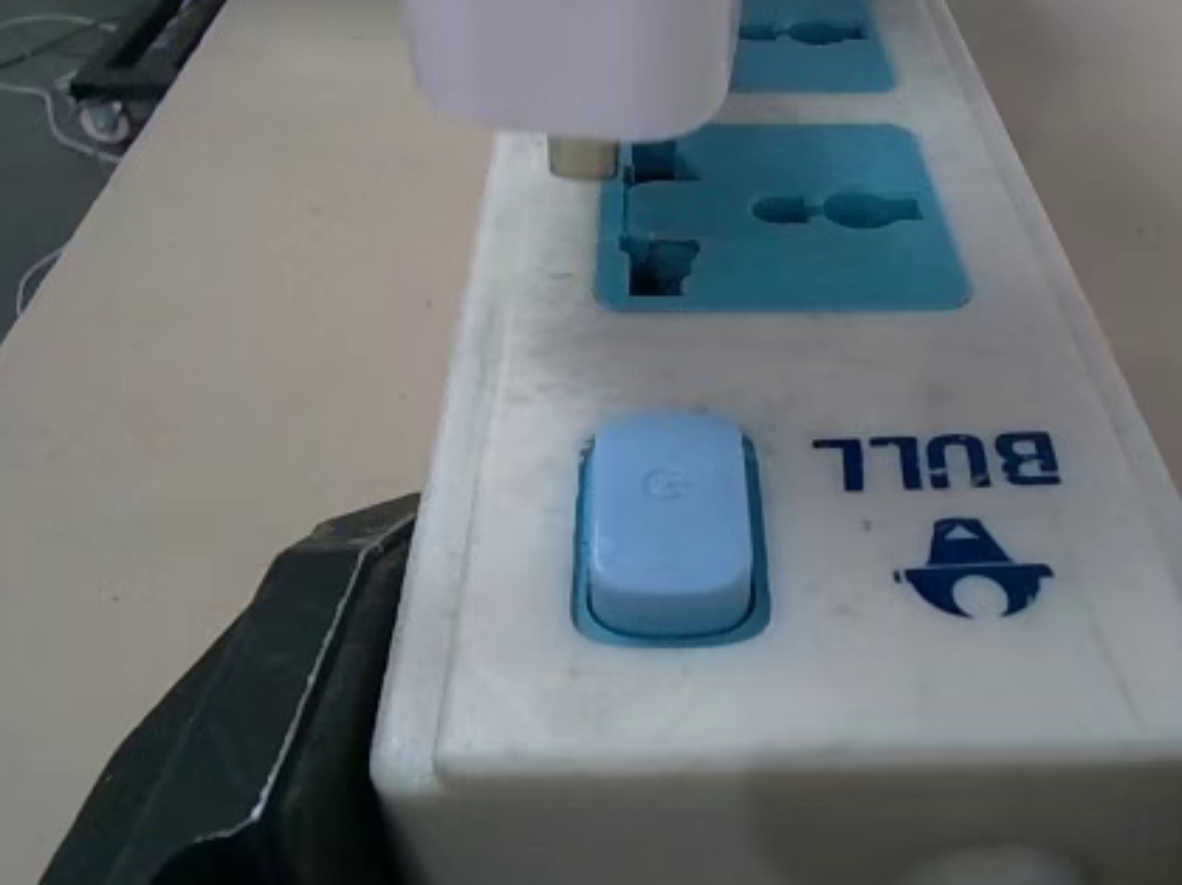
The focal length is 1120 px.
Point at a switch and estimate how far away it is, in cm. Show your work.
Pixel: (669, 522)
Endpoints: (576, 527), (760, 527)
Apparent size = 760 - 576 = 184 px
Actual size ≈ 1.1 cm
Depth = focal length * actual size / apparent size = 1120 * 1.1 / 184 = 6.7 cm
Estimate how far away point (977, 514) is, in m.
0.07
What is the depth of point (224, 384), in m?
0.14
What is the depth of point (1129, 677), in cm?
6.5
